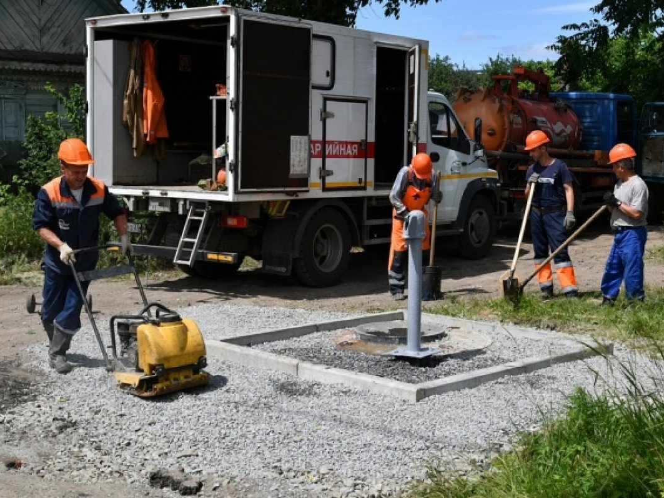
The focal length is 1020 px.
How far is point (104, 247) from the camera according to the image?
7.59 m

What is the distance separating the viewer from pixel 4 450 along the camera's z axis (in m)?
6.12

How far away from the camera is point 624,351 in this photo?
8688 millimetres

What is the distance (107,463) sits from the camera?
19.1ft

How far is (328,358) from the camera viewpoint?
8.21 metres

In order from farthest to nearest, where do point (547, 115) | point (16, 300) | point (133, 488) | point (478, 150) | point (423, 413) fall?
point (547, 115) > point (478, 150) > point (16, 300) > point (423, 413) > point (133, 488)

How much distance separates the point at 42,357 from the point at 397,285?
15.7 ft

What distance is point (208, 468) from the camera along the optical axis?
18.6ft

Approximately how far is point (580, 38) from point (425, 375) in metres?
17.5

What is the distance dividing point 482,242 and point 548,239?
4173mm

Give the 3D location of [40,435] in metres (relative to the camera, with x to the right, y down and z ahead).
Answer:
(-1.83, 1.17, 6.38)

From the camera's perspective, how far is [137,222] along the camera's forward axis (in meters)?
12.9

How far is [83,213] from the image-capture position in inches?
310

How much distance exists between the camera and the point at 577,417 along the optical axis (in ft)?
17.9

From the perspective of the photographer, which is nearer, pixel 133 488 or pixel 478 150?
pixel 133 488

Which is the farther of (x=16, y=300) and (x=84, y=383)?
(x=16, y=300)

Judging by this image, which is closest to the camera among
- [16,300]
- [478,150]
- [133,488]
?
[133,488]

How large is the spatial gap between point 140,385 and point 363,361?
1.92 metres

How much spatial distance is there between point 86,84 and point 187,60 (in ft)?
5.38

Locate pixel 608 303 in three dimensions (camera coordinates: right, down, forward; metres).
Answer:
(2.87, 0.57, 10.61)

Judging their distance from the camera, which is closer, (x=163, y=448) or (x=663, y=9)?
(x=163, y=448)

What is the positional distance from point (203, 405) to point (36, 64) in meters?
18.1

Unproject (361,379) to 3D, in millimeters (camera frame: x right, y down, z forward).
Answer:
(206, 916, 7135)
